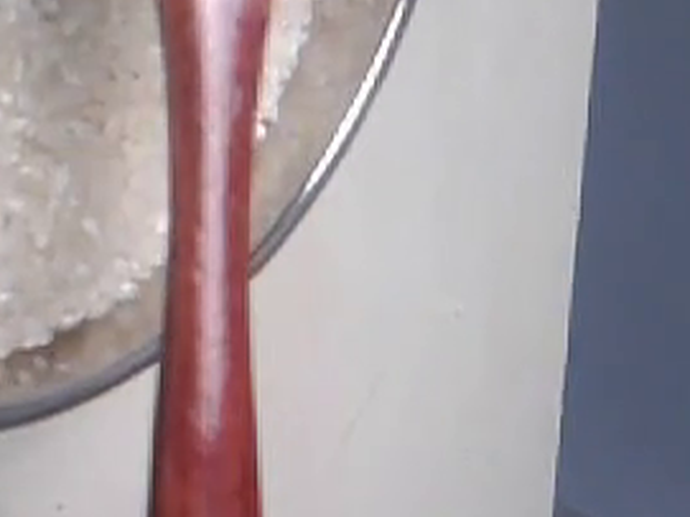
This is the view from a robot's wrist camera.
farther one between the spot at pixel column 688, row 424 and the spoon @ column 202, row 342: The spot at pixel column 688, row 424
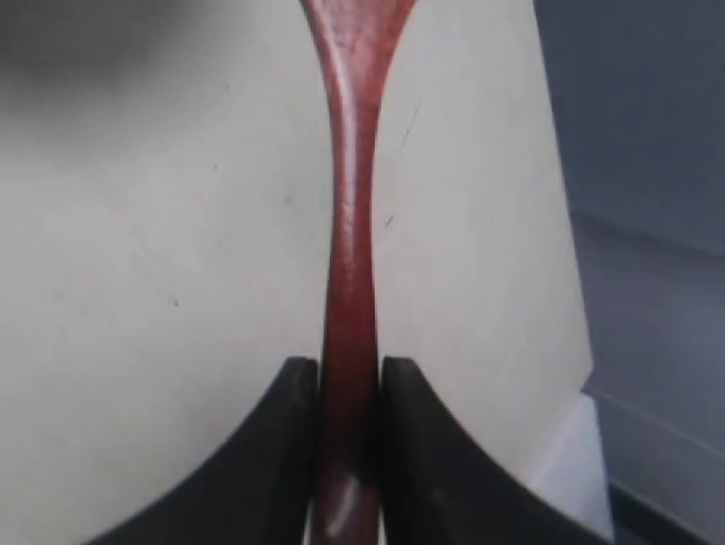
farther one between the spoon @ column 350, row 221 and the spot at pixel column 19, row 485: The spot at pixel column 19, row 485
